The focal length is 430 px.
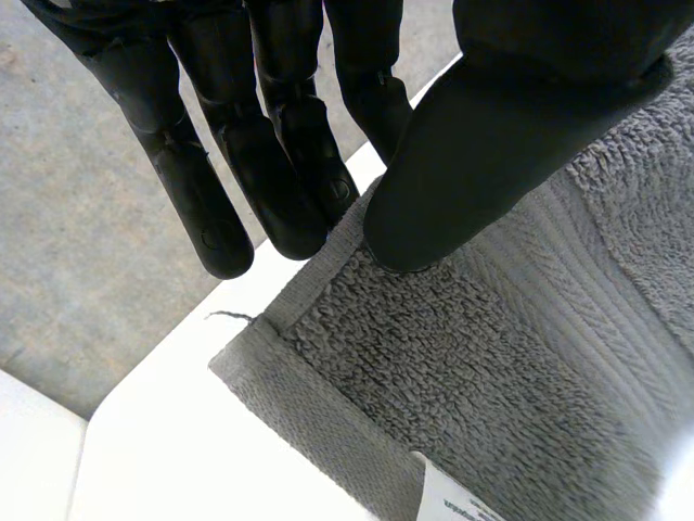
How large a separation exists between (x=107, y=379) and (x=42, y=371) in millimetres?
88

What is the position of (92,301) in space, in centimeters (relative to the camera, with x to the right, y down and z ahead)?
(-38.7, 5.6, 64.1)

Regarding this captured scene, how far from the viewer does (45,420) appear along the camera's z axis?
577 mm

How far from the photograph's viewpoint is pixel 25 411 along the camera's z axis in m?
0.564

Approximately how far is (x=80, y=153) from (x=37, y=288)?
0.668 feet

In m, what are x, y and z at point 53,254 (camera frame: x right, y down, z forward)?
(-0.423, -0.014, 0.607)

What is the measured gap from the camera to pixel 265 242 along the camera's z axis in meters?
0.727

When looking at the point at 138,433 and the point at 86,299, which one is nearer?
the point at 138,433

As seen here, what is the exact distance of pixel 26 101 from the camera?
1.831 ft

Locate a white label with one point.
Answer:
(455,504)

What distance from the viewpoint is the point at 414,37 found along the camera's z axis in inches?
30.90

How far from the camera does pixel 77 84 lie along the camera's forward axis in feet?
1.895

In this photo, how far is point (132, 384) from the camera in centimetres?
63.6

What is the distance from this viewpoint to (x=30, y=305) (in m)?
0.609

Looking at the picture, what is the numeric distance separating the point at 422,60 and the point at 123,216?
1.954 feet

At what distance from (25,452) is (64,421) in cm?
9.8

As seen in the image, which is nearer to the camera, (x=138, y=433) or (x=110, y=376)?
(x=138, y=433)

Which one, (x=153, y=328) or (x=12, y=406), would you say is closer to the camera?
(x=12, y=406)
